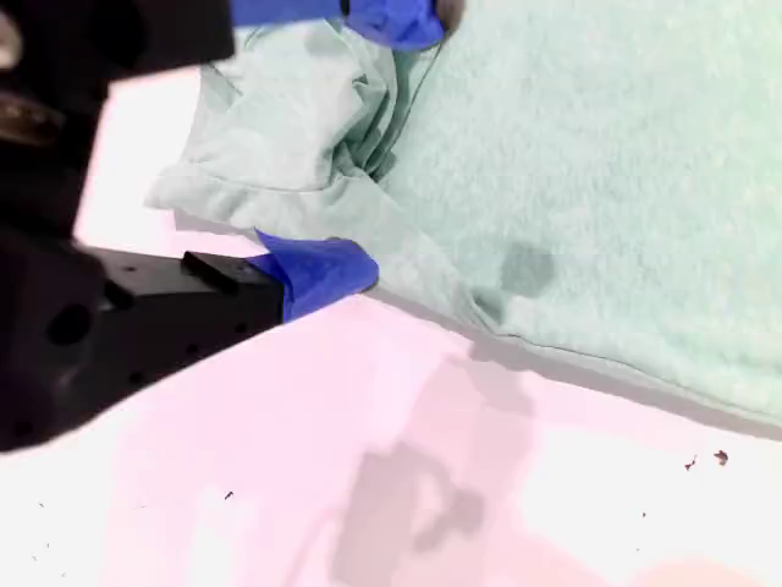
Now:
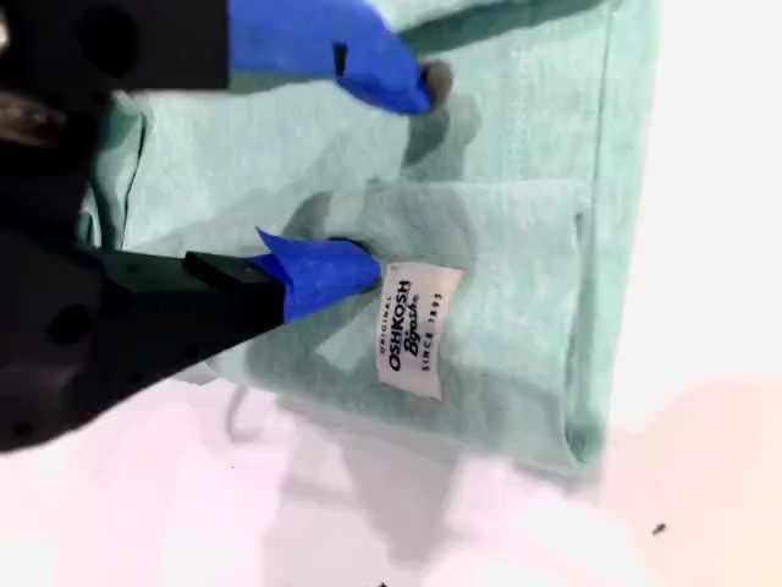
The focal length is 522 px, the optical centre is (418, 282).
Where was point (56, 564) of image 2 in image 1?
[168, 491]
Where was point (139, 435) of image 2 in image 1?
[346, 347]
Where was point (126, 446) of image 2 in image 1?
[323, 358]
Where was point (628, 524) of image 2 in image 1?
out of view
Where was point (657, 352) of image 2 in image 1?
out of view
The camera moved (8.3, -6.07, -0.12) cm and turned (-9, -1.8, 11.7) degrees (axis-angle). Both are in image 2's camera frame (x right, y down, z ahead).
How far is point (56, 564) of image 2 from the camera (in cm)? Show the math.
In image 1: (168, 491)
Lens distortion: too large to triangulate
Depth by eye ≈ 24.3 cm
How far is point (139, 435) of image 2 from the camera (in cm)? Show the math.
In image 1: (346, 347)
Lens distortion: too large to triangulate
Depth by eye ≈ 19.4 cm
